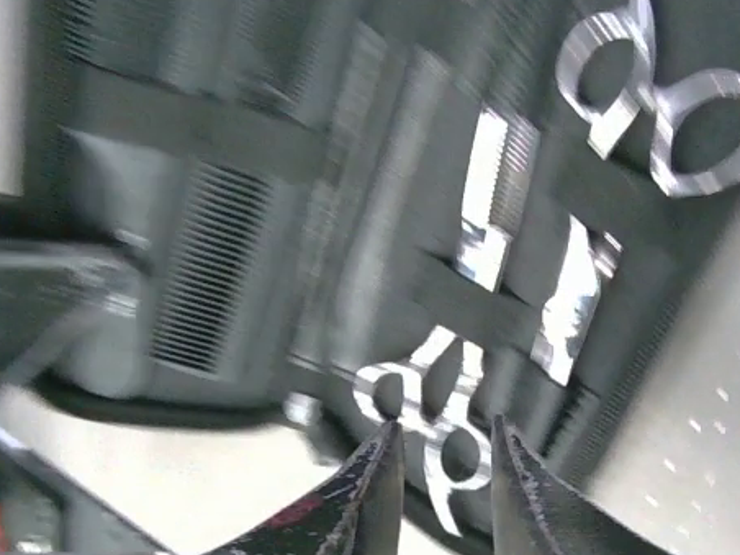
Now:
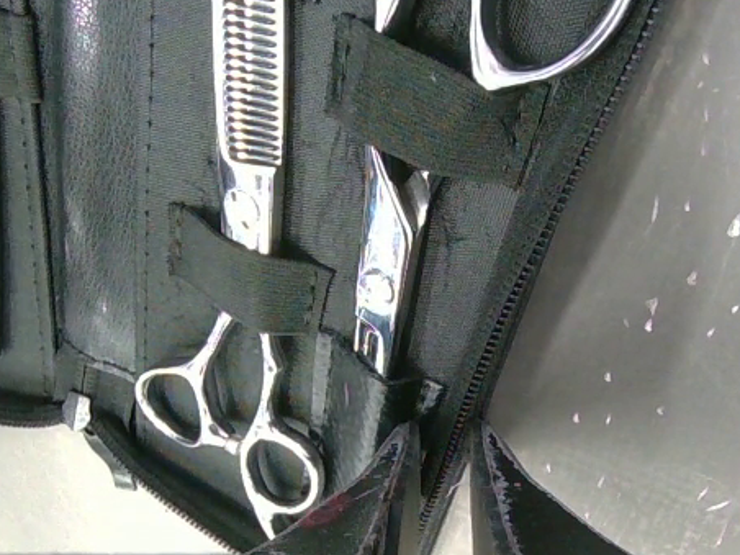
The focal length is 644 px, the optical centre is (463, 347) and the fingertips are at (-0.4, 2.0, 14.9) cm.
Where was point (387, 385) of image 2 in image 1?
[563, 391]
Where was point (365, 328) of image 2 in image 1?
[549, 348]
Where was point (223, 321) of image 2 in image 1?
[438, 336]
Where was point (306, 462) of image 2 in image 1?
[481, 448]
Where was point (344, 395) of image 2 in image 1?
[521, 398]
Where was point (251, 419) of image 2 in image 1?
[438, 415]
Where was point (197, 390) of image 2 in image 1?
[409, 386]
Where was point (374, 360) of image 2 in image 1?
[552, 372]
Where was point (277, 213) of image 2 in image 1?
[504, 262]
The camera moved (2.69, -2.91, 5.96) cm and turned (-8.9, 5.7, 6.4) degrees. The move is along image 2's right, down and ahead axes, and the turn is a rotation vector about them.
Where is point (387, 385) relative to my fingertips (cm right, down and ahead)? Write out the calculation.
In image 1: (563, 391)
Lens distortion: small
Corrected for the turn = (563, 391) rotated by (8.9, -5.7, -6.4) degrees = (497, 283)
Shift in x = 497 - 387 = 110 px
Pixels from centre = 497 - 463 = 34 px
Depth = (focal length * move right - pixels from centre * move ahead) / shift = (644 * 2.69 - 34 * 5.96) / 110 = (1732.36 - 202.64) / 110 = 1529.72 / 110 = 13.9 cm
Right of the camera = (x - centre x) * depth / focal length = (387 - 463) * 13.9 / 644 = -1.6 cm
Down from the camera = (y - centre y) * depth / focal length = (385 - 347) * 13.9 / 644 = 0.8 cm
From the fingertips = (right, down, depth) - fingertips = (-1.6, 0.8, 13.9) - (-0.4, 2.0, 14.9) = (-1.2, -1.2, -1.0) cm
Between the fingers? maybe
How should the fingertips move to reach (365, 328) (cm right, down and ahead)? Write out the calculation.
In image 1: (549, 348)
Lens distortion: small
Corrected for the turn = (549, 348) rotated by (8.9, -5.7, -6.4) degrees = (479, 242)
Shift in x = 479 - 365 = 114 px
Pixels from centre = 479 - 463 = 16 px
Depth = (focal length * move right - pixels from centre * move ahead) / shift = (644 * 2.69 - 16 * 5.96) / 114 = (1732.36 - 95.36) / 114 = 1637 / 114 = 14.4 cm
Right of the camera = (x - centre x) * depth / focal length = (365 - 463) * 14.4 / 644 = -2.2 cm
Down from the camera = (y - centre y) * depth / focal length = (328 - 347) * 14.4 / 644 = -0.4 cm
From the fingertips = (right, down, depth) - fingertips = (-2.2, -0.4, 14.4) - (-0.4, 2.0, 14.9) = (-1.8, -2.4, -0.5) cm
Between the fingers? no
